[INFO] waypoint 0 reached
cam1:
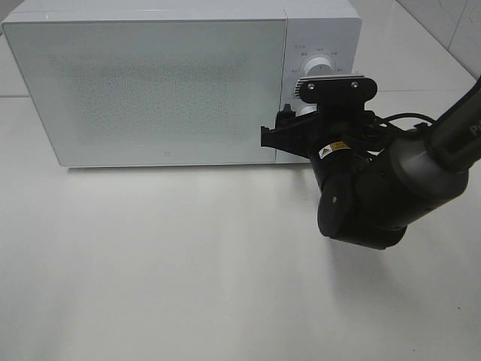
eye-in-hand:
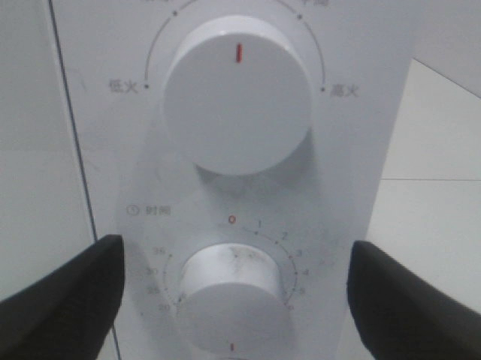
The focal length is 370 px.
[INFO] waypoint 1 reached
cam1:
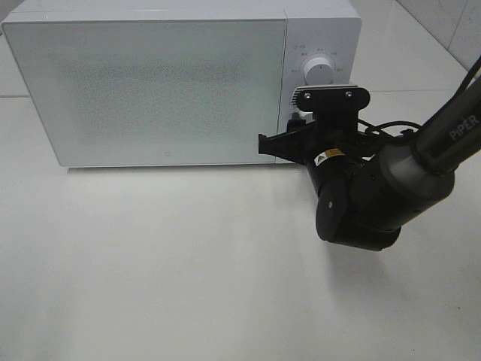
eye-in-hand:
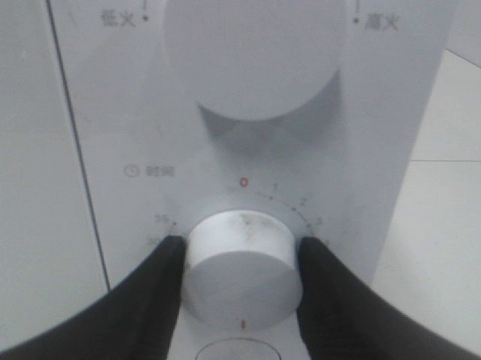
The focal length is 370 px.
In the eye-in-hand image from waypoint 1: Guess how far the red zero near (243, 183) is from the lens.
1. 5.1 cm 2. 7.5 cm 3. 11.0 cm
3.

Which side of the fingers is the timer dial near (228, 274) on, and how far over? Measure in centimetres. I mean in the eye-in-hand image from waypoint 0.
0.4 cm to the left

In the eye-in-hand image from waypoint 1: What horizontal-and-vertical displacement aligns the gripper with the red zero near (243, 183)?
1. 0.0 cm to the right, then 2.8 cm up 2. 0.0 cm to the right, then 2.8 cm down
1.

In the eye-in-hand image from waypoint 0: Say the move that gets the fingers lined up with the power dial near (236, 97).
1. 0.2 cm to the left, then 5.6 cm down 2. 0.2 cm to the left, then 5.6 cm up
2.

